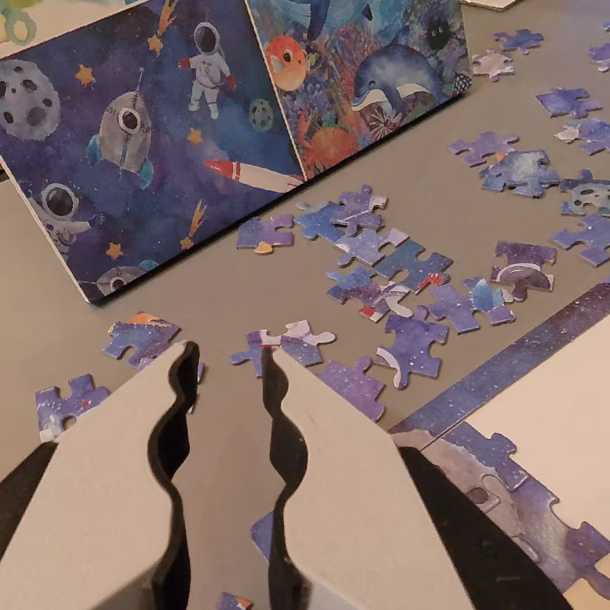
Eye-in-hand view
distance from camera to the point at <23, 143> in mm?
Roughly 225 millimetres.
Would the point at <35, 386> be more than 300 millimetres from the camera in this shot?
No.
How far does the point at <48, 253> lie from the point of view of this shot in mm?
Roughly 286 millimetres.
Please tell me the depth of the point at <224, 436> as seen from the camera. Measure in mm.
Roughly 196 millimetres.
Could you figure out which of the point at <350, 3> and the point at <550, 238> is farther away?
The point at <350, 3>.
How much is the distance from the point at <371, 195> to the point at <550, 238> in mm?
Roughly 98 millimetres.
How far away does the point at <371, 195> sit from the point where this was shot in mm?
Roughly 315 millimetres.
